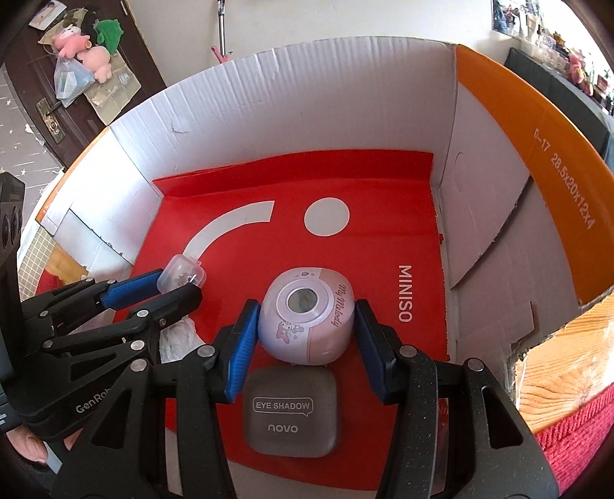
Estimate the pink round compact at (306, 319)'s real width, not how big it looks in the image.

4.2 cm

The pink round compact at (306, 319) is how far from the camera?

9.8 cm

